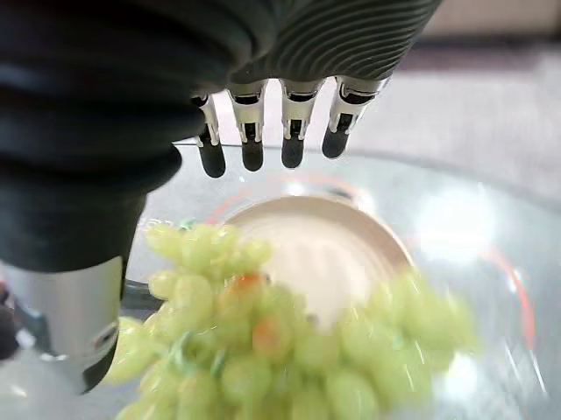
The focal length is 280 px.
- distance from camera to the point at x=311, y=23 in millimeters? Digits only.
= 63
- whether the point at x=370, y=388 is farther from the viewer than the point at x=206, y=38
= Yes.
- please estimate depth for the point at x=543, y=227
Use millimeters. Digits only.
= 225
